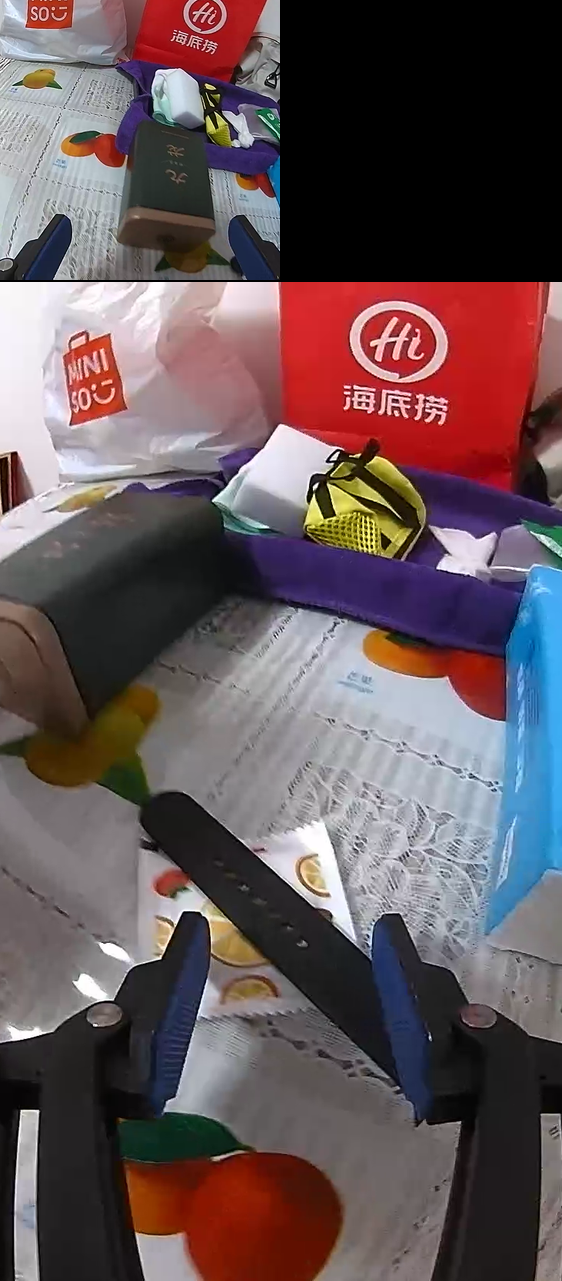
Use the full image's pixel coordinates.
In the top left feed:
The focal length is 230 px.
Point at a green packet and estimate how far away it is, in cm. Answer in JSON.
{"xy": [277, 128], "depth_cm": 39.0}
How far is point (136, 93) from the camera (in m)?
0.343
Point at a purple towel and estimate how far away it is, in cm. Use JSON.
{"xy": [228, 154], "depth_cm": 30.0}
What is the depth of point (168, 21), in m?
0.390
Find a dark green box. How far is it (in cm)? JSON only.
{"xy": [167, 177], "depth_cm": 20.3}
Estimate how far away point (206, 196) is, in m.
0.202
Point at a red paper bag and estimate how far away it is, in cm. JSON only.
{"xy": [202, 9], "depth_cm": 36.4}
